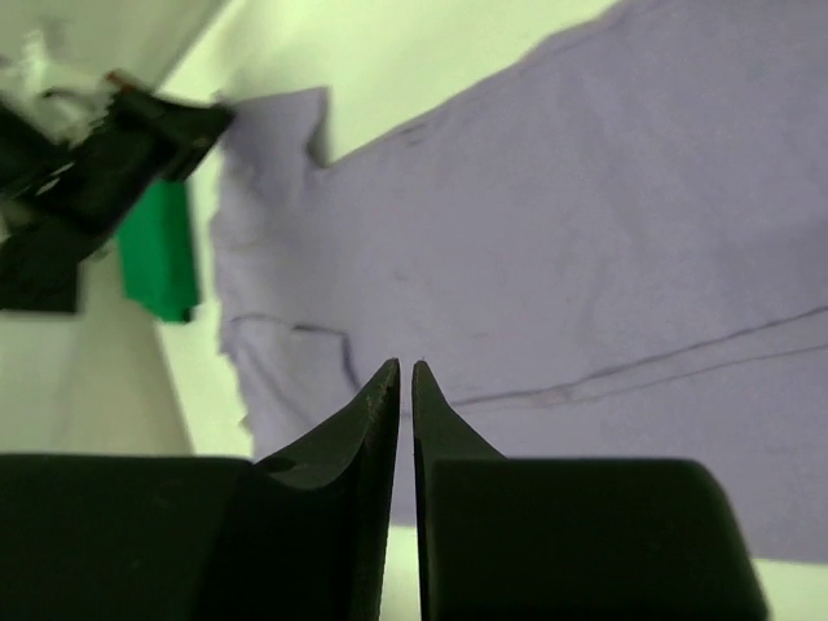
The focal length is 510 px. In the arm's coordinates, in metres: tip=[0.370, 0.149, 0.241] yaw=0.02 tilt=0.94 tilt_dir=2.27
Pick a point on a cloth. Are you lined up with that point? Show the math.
Cloth: pixel (590, 236)
Going straight down, the gripper lands at: (648, 286)
Offset right in the image ≈ -0.038 m
Offset up in the image ≈ 0.030 m
Image right, in the arm's axes = (cos(yaw), sin(yaw)) = (cos(0.02), sin(0.02)) = (1.000, 0.020)
Image up, in the arm's axes = (-sin(yaw), cos(yaw)) = (-0.020, 1.000)
Move = offset right · image right + offset up · image up = -0.038 · (1.000, 0.020) + 0.030 · (-0.020, 1.000) = (-0.039, 0.029) m
Goal = tip + move = (0.370, 0.149) + (-0.039, 0.029) = (0.331, 0.178) m
Distance to move = √((-0.039)² + 0.029²) = 0.049 m
Lined up (within 0.02 m)? 0.049 ≥ 0.02, so no
